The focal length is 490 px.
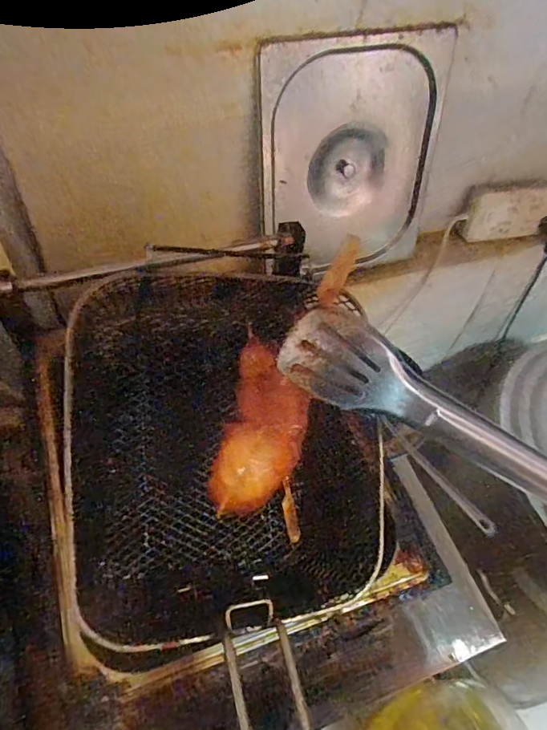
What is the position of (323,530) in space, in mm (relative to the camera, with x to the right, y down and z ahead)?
(40, 132, 392)

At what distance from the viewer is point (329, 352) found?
25.7cm

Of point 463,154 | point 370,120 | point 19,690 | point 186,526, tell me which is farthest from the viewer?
point 463,154

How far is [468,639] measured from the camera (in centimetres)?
61.4

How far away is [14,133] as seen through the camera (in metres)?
0.559

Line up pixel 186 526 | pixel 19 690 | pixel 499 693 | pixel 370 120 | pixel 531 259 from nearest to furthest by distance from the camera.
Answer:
1. pixel 186 526
2. pixel 19 690
3. pixel 370 120
4. pixel 531 259
5. pixel 499 693

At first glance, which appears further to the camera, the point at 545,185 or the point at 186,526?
the point at 545,185

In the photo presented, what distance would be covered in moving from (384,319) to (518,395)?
25.4 cm

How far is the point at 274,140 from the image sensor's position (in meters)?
0.651

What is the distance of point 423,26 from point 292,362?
60.2 cm

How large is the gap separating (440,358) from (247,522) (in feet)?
2.577

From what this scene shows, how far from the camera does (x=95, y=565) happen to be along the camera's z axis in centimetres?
33.8

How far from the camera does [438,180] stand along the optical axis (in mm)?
796

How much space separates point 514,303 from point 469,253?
0.184 m

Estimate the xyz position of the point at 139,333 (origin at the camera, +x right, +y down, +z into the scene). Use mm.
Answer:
(-106, -25, 388)

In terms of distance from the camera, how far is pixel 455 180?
0.821 meters

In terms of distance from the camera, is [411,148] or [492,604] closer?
[411,148]

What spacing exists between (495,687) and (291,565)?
92.4cm

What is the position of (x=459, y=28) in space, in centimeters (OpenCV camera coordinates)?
(24.9, -45.1, 65.8)

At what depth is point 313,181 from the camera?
714mm

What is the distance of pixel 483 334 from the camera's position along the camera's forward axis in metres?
1.023

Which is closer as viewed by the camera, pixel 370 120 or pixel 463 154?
pixel 370 120

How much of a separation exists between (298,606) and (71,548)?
0.202m
